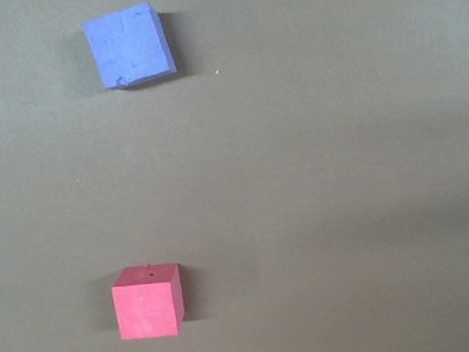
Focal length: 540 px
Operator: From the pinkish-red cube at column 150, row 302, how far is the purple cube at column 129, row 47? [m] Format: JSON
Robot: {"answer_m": 0.242}
